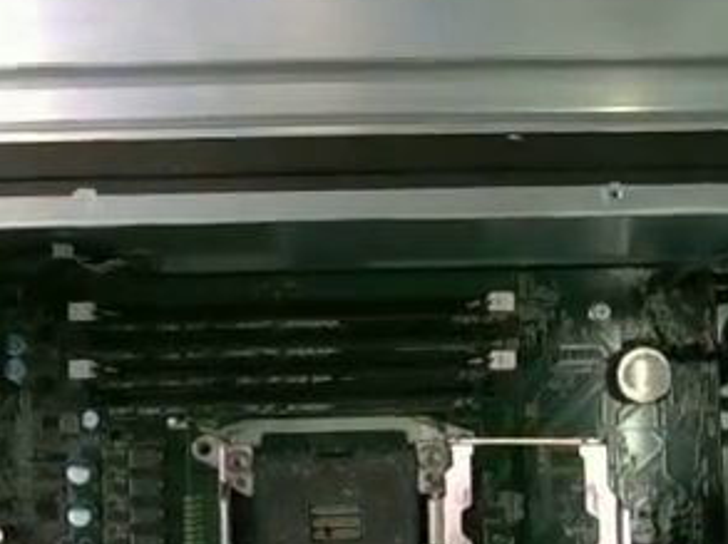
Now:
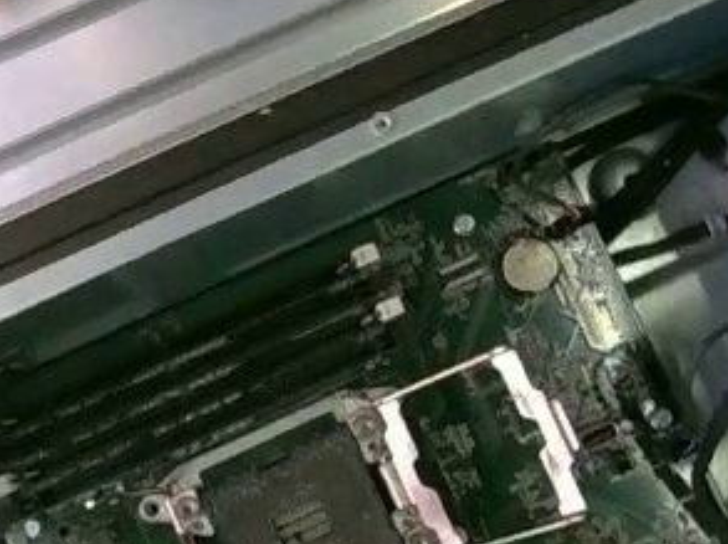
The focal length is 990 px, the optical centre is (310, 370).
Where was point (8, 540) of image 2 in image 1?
[61, 420]
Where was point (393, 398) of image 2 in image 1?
[469, 443]
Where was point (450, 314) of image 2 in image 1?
[553, 388]
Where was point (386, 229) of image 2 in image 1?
[526, 286]
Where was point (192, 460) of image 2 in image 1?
[260, 420]
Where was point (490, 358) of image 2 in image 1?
[580, 445]
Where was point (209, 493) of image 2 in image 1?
[264, 456]
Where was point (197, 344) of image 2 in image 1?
[310, 316]
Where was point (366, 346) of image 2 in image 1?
[463, 384]
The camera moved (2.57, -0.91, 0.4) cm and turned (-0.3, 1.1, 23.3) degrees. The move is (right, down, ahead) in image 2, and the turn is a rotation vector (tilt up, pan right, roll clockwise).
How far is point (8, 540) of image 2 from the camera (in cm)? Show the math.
Match in image 1: (61, 420)
Lens distortion: small
With the camera's turn undone = (61, 420) rotated by (0.3, -1.1, -23.3) degrees = (81, 514)
Disparity in x = 81 − 8 = 73 px
Pixels from centre = 81 − 310 = -229 px
Depth = (focal length × move right − pixels from centre × move ahead) ÷ disparity = (990 × 2.57 − (-229) × 0.4) ÷ 73 = (2544.3 − (-91.6)) ÷ 73 = 2635.9 ÷ 73 = 36.1 cm
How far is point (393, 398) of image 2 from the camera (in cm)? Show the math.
Match in image 1: (469, 443)
Lens distortion: small
With the camera's turn undone = (469, 443) rotated by (0.3, -1.1, -23.3) degrees = (465, 373)
Disparity in x = 465 − 393 = 72 px
Pixels from centre = 465 − 310 = 155 px
Depth = (focal length × move right − pixels from centre × move ahead) ÷ disparity = (990 × 2.57 − 155 × 0.4) ÷ 72 = (2544.3 − 62) ÷ 72 = 2482.3 ÷ 72 = 34.5 cm
